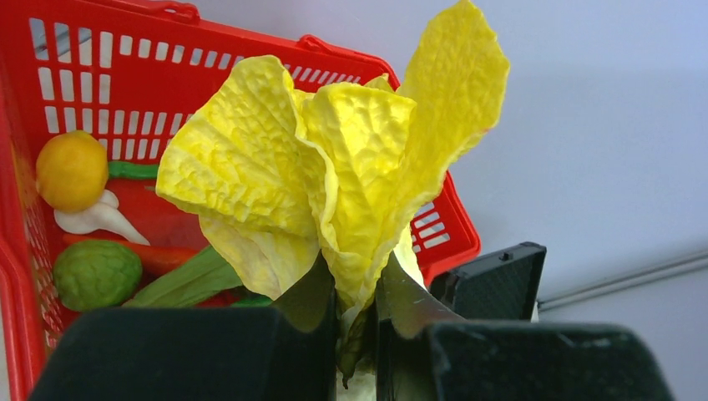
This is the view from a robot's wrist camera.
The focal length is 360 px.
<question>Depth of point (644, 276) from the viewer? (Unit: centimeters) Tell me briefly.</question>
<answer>Looking through the camera, point (644, 276) is about 83.2cm away.</answer>
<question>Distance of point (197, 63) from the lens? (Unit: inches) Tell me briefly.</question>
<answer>The camera is separated from point (197, 63) by 15.3in.</answer>
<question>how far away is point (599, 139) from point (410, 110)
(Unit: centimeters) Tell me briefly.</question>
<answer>The estimated distance from point (599, 139) to point (410, 110) is 66.3cm.</answer>
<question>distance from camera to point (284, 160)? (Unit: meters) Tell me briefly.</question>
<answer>The camera is separated from point (284, 160) by 0.122m.</answer>
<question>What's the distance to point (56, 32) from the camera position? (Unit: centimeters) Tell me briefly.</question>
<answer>The distance from the camera to point (56, 32) is 29.9cm.</answer>
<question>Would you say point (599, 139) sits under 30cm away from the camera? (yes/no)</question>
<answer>no</answer>
